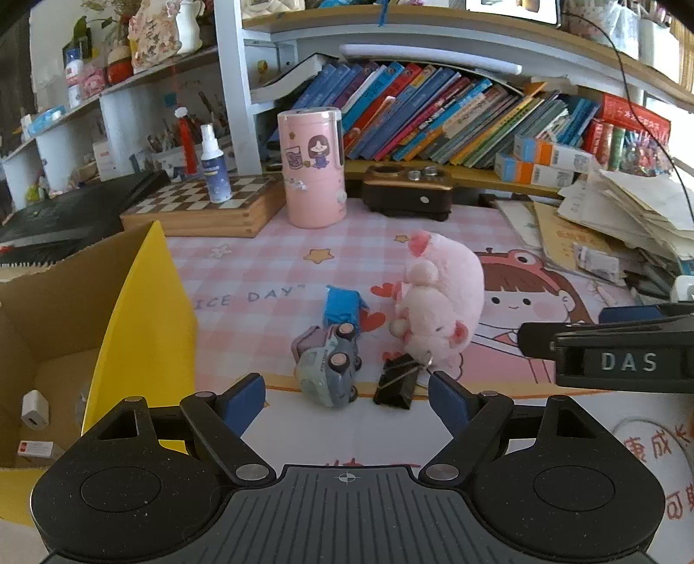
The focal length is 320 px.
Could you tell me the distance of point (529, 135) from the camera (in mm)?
453

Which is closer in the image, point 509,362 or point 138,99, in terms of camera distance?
point 509,362

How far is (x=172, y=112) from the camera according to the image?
2.296 ft

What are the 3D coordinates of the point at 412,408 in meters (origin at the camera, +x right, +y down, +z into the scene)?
(0.045, 0.078, 0.220)

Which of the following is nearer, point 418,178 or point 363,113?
point 418,178

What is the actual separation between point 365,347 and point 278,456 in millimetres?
114

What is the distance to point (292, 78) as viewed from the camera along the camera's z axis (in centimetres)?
43.6

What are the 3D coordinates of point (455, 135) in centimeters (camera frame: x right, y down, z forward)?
(18.8, -28.9, 50.0)

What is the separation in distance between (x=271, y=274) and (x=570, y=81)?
664mm

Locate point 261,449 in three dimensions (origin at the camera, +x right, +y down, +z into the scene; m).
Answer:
(-0.059, 0.102, 0.198)

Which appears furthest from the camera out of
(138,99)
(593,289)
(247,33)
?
(138,99)

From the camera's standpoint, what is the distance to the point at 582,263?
1.099 feet

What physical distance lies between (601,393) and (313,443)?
238mm

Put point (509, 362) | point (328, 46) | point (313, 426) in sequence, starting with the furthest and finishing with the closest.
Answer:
point (328, 46) → point (509, 362) → point (313, 426)

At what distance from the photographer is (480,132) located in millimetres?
480

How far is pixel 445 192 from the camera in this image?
41.4 centimetres

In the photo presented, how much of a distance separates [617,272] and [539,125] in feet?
0.984

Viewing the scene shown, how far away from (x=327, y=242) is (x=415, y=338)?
0.723 ft

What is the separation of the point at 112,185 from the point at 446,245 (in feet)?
2.350

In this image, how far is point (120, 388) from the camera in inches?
4.74

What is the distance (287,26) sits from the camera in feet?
1.292

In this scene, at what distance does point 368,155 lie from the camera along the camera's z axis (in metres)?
0.546

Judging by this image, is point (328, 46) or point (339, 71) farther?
point (328, 46)
